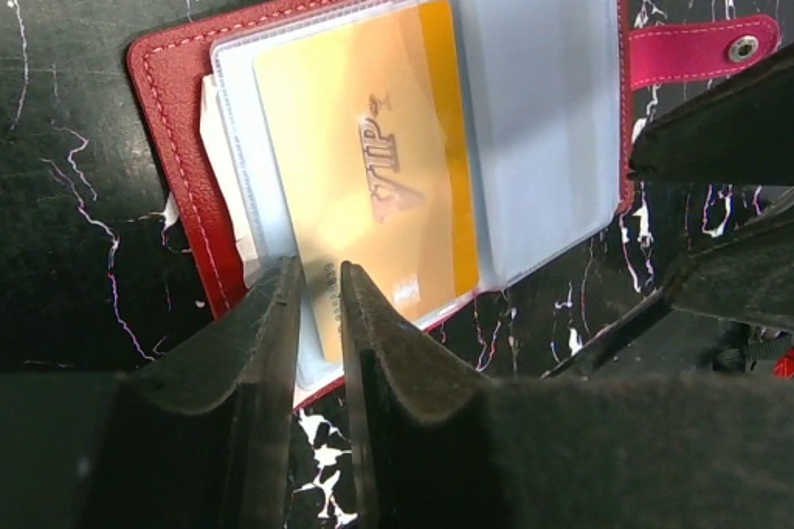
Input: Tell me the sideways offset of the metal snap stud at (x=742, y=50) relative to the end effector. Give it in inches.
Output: 5.8 inches right.
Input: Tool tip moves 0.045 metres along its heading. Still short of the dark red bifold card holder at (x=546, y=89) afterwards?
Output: Yes.
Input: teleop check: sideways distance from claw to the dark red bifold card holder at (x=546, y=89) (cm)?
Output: 6.7 centimetres right.
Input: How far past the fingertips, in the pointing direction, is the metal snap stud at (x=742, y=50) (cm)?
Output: Approximately 9.3 centimetres.
